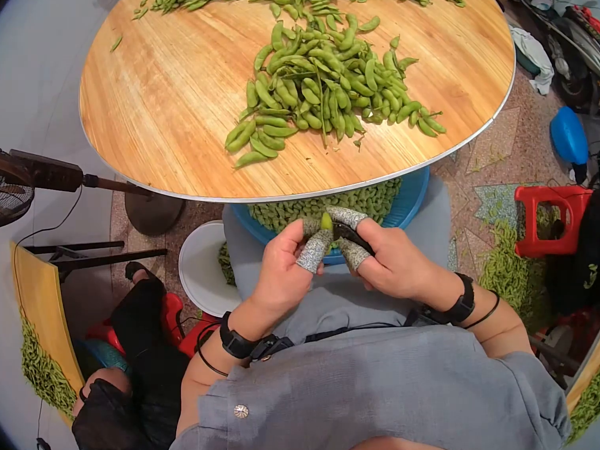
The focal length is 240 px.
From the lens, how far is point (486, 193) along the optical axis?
967mm

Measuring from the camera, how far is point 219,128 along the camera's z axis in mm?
311

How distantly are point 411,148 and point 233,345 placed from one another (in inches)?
13.51

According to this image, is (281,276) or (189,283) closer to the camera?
(281,276)

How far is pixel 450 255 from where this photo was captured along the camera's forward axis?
1010mm

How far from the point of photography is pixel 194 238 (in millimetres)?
739

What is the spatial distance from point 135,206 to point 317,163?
4.021 ft

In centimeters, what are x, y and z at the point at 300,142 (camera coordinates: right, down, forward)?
(0.0, -10.6, 30.1)

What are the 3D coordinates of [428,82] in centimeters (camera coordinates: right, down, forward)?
(19.3, -21.6, 28.6)

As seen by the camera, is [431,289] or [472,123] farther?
[472,123]

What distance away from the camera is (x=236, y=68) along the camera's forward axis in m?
0.311

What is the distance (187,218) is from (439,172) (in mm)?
1238

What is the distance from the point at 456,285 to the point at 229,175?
0.315m

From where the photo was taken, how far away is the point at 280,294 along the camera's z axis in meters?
0.249

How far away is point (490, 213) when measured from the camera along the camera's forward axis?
38.24 inches

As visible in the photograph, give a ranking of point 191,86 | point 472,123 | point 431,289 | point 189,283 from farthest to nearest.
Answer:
point 189,283
point 191,86
point 472,123
point 431,289

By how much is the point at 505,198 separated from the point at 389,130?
1.191m

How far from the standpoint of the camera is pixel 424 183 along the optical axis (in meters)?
0.423

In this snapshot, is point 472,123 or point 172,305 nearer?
point 472,123

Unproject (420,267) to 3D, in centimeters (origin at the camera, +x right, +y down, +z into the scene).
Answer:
(12.5, 4.5, 22.9)

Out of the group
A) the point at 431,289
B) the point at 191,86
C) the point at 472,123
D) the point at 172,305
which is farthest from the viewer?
the point at 172,305

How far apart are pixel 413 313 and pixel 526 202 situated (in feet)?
3.961

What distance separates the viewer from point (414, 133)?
0.288 m
